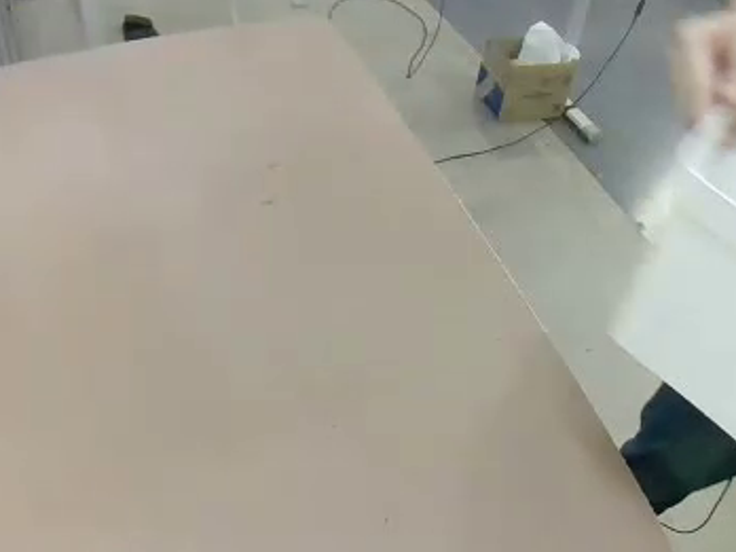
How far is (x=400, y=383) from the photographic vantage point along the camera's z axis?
61.7 cm

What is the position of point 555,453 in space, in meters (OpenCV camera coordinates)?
(0.153, 0.140, 0.584)

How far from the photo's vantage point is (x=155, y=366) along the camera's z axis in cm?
60.1

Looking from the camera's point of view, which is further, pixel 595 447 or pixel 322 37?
pixel 322 37

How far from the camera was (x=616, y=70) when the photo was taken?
2978mm

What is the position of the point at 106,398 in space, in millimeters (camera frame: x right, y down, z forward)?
(-210, 97, 575)

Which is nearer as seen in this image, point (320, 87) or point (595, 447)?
point (595, 447)

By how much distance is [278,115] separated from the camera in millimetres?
866

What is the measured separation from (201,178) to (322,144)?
143 millimetres

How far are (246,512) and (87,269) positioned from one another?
0.956 ft

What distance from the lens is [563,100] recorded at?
252.7 cm

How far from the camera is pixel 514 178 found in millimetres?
2318

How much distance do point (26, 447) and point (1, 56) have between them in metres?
2.17

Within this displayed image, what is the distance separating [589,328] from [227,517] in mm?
1560

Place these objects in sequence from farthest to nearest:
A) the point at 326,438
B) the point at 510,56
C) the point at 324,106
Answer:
the point at 510,56 > the point at 324,106 > the point at 326,438

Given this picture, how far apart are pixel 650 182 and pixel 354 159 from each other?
1.90m

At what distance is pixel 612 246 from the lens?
2.17 m

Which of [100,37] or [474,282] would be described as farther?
[100,37]

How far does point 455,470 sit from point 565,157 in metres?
2.04

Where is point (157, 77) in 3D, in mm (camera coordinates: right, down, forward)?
(-259, -255, 904)

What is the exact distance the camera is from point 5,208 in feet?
2.36

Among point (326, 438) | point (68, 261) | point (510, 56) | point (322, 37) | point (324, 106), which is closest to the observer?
point (326, 438)

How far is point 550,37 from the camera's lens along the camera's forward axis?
2.48 metres
